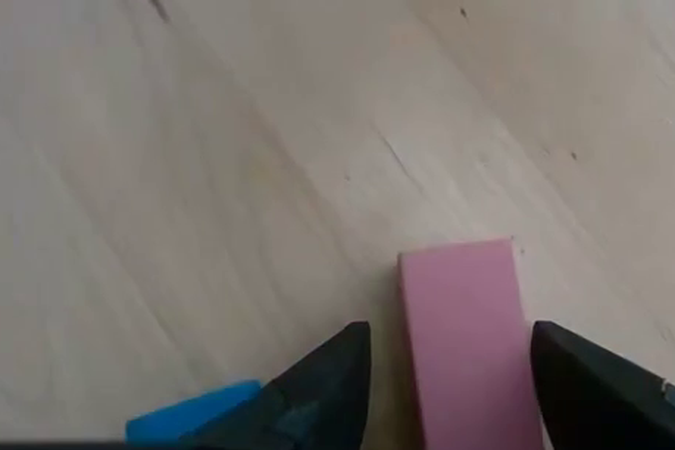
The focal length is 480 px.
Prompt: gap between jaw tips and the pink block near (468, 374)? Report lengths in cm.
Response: 1.3cm

